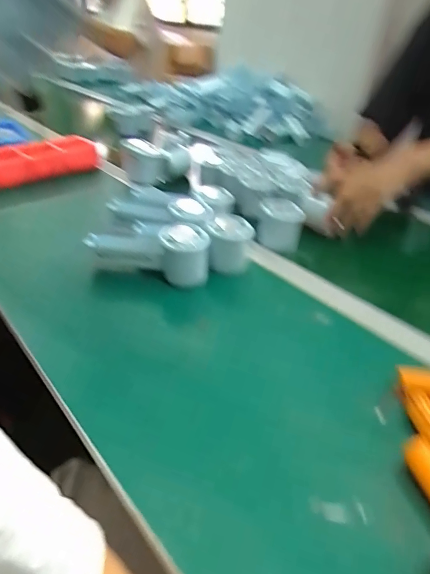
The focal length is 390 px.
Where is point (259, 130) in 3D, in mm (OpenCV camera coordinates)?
(126, -438, 1091)

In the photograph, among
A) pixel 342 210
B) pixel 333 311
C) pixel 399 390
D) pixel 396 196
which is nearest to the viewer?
pixel 399 390

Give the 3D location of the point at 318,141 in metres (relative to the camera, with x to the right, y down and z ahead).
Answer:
(0.290, -0.408, 1.086)

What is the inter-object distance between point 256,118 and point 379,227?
57.3cm

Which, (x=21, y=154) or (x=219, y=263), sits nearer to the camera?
(x=219, y=263)

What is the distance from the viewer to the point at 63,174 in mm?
746

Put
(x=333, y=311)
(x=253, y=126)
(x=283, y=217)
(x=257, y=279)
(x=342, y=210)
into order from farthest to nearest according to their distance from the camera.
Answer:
1. (x=253, y=126)
2. (x=342, y=210)
3. (x=283, y=217)
4. (x=257, y=279)
5. (x=333, y=311)

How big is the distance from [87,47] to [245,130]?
1.05 m

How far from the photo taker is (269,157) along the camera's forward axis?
31.52 inches

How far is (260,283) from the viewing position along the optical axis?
19.30 inches

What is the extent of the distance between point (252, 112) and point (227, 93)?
5.21 inches

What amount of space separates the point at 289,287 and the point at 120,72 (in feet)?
4.83

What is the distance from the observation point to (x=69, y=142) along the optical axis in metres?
0.80

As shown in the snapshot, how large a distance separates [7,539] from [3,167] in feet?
2.24

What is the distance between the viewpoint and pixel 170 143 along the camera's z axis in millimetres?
802

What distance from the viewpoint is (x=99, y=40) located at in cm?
168.2

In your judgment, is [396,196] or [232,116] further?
[232,116]

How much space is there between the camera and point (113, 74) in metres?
1.55

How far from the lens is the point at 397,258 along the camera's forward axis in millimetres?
717

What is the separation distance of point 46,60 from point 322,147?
1263mm

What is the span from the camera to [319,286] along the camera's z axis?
19.89 inches

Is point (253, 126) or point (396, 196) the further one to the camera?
point (253, 126)

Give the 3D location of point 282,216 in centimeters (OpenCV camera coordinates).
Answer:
(9.5, -9.9, 54.7)
